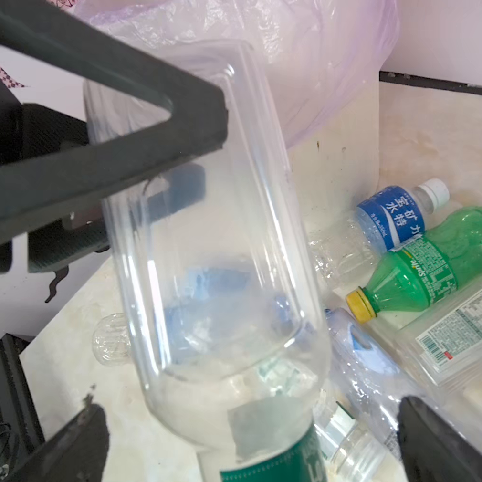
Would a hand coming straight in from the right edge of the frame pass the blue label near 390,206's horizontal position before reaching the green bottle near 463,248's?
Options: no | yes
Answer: no
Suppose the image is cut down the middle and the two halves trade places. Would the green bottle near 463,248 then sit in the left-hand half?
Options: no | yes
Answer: yes
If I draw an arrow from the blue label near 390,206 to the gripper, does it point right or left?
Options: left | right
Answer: left
